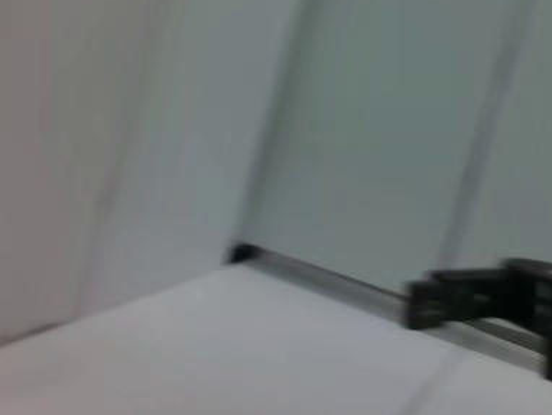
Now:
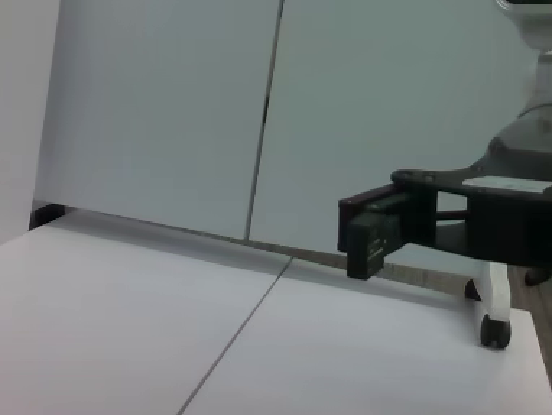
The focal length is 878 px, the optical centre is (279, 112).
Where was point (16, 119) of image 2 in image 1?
[226, 159]
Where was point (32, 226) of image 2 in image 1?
[227, 262]
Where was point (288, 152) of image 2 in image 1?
[487, 222]
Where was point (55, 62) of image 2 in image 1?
[265, 109]
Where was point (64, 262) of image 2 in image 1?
[256, 303]
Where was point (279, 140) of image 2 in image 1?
[479, 209]
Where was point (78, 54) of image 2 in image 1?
[288, 103]
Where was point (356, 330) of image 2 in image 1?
out of view
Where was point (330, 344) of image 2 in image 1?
out of view
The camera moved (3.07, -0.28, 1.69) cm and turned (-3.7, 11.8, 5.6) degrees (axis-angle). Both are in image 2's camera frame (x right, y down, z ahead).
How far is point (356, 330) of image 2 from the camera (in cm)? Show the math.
Same point in image 1: out of view, so can't triangulate
Depth: about 114.3 cm
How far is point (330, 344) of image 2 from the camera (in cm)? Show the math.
Same point in image 1: out of view, so can't triangulate
Depth: about 108.1 cm
